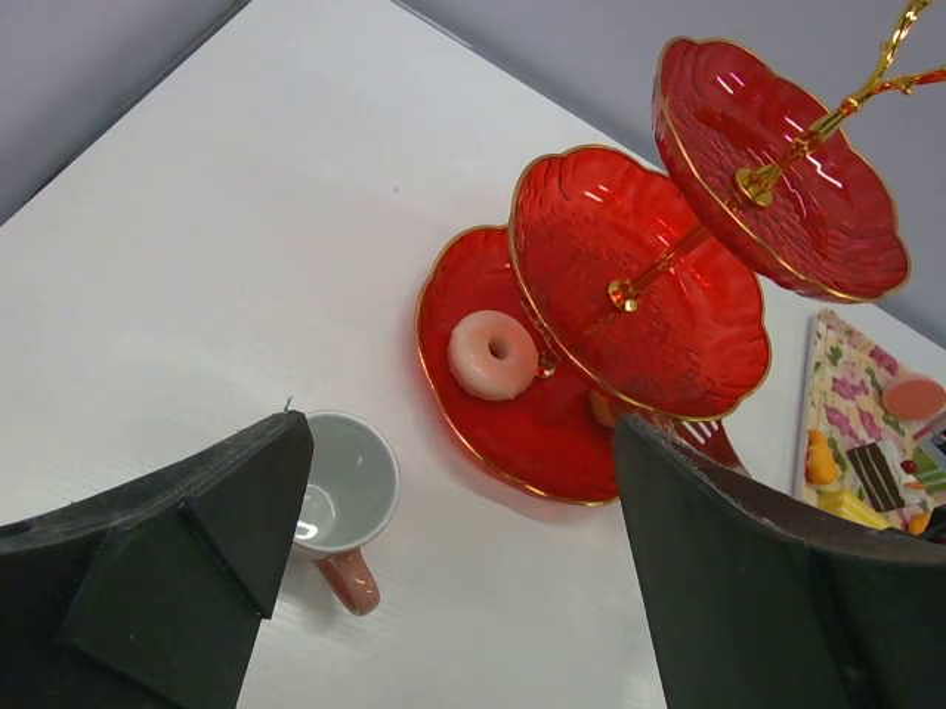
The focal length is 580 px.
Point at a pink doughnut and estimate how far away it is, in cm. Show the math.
Pixel: (494, 355)
Endpoints: (492, 310), (492, 399)
Size in the image = 399 − 310 = 89 px
Real size ≈ 6.6 cm
Depth = focal length × real size ÷ size in the image = 580 × 6.6 ÷ 89 = 43.0 cm
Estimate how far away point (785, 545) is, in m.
0.067
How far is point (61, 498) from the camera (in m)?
0.301
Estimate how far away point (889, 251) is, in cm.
27.6
